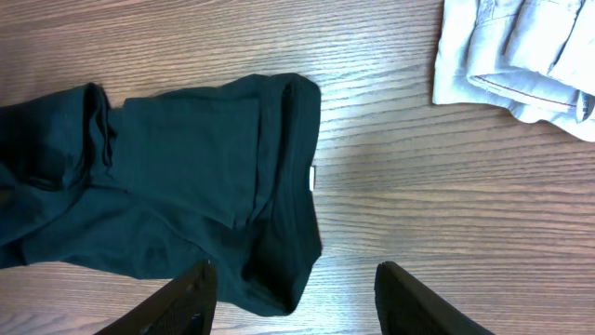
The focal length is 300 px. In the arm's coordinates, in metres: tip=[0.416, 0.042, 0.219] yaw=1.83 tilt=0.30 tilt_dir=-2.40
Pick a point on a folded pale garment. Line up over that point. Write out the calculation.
Folded pale garment: pixel (521, 46)
Going straight down, the gripper lands at: (327, 165)
Gap right in the image ~ 0.128 m
Gap up in the image ~ 0.095 m
Image right, in the arm's axes = (cos(yaw), sin(yaw)) = (cos(1.83), sin(1.83)) = (-0.256, 0.967)
Image up, in the arm's axes = (-sin(yaw), cos(yaw)) = (-0.967, -0.256)
Move = gap right * image right + gap up * image up = 0.128 * (-0.256, 0.967) + 0.095 * (-0.967, -0.256) = (-0.125, 0.099) m
New position = tip + move = (0.416, 0.042) + (-0.125, 0.099) = (0.291, 0.141) m
Distance to move = sqrt((-0.125)**2 + 0.099**2) = 0.159 m
Already lined up (within 0.02 m)? 0.159 >= 0.02, so no
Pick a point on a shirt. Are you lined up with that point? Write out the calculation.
Shirt: pixel (187, 177)
Going straight down, the gripper lands at: (327, 165)
Gap right in the image ~ -0.142 m
Gap up in the image ~ -0.011 m
Image right, in the arm's axes = (cos(yaw), sin(yaw)) = (cos(1.83), sin(1.83)) = (-0.256, 0.967)
Image up, in the arm's axes = (-sin(yaw), cos(yaw)) = (-0.967, -0.256)
Move = gap right * image right + gap up * image up = -0.142 * (-0.256, 0.967) + (-0.011) * (-0.967, -0.256) = (0.047, -0.134) m
New position = tip + move = (0.416, 0.042) + (0.047, -0.134) = (0.463, -0.092) m
Distance to move = sqrt(0.047**2 + (-0.134)**2) = 0.142 m
Lined up (within 0.02 m)? 0.142 >= 0.02, so no
